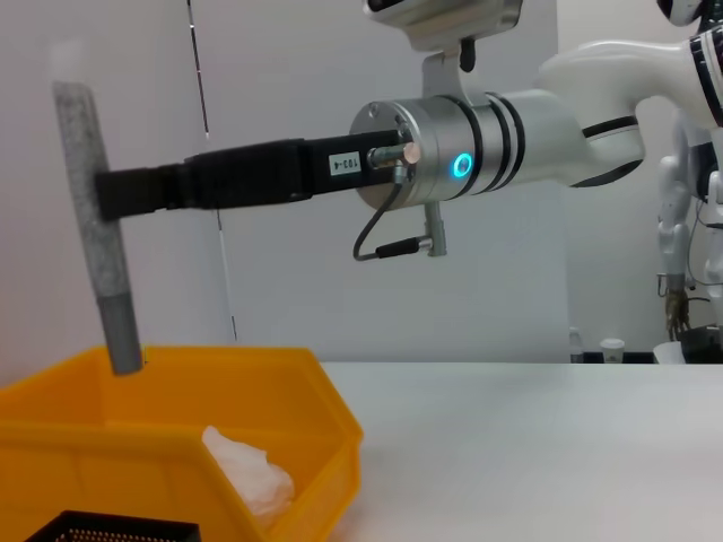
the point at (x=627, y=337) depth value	230.8 cm
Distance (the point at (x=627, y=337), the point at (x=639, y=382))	176.8 cm
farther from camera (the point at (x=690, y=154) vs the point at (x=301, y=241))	The point at (x=690, y=154)
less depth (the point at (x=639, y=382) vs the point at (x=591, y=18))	The point at (x=639, y=382)
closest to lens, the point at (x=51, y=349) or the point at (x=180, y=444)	The point at (x=180, y=444)
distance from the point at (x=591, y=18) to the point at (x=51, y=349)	204.9 cm
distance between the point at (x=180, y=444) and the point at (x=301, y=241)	47.5 cm
